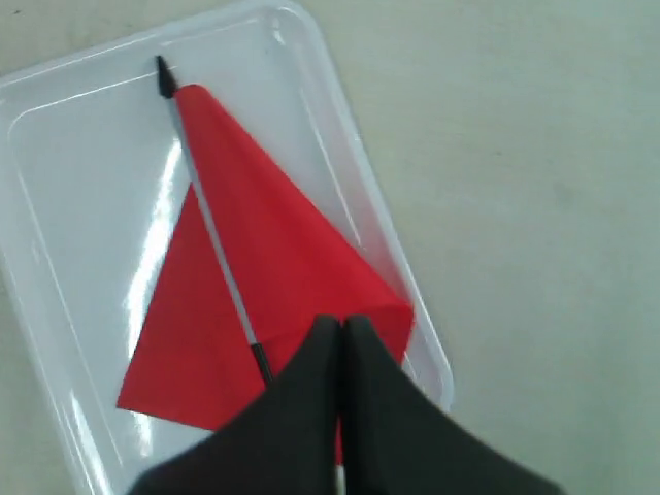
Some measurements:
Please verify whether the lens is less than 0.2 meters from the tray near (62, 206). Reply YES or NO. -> NO.
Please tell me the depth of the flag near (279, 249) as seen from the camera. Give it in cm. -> 26.6 centimeters.
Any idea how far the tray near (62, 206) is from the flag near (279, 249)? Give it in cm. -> 12.3 centimeters.
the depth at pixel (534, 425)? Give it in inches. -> 11.4 inches.
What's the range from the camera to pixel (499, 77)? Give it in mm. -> 316 millimeters.
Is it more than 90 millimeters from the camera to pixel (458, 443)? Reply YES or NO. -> NO.
